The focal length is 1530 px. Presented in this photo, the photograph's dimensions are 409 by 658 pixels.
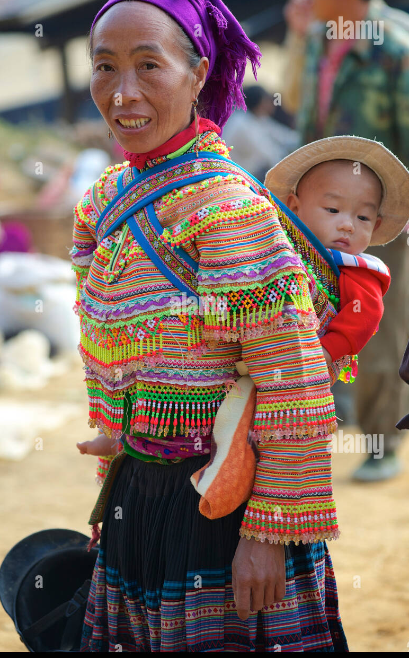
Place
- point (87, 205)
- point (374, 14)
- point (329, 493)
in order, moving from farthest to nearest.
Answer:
point (374, 14)
point (87, 205)
point (329, 493)

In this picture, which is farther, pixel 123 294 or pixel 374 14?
pixel 374 14

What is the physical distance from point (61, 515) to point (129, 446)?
4744 millimetres

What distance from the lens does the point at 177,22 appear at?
10.7ft

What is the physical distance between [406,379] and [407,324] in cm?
534

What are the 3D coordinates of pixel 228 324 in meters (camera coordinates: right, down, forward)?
(0.05, -0.01, 3.20)

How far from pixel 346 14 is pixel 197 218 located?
5.53 meters

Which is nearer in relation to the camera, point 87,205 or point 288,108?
point 87,205

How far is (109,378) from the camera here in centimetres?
349

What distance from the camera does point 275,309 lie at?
10.3 feet

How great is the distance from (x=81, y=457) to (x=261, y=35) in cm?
1776

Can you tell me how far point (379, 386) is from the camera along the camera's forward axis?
29.1 feet

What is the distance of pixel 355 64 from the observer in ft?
27.4

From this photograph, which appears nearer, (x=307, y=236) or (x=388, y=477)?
(x=307, y=236)

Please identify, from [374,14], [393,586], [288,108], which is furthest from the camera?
[288,108]

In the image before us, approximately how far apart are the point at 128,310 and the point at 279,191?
675 millimetres

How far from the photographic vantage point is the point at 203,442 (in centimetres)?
351

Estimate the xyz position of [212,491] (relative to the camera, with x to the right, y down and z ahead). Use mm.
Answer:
(16, 343, 3238)

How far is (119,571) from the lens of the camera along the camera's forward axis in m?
3.76

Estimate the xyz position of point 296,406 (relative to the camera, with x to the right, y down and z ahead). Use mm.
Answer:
(190, 159, 3147)

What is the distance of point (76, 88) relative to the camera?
107ft

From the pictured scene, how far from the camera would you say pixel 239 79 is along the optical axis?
369 cm
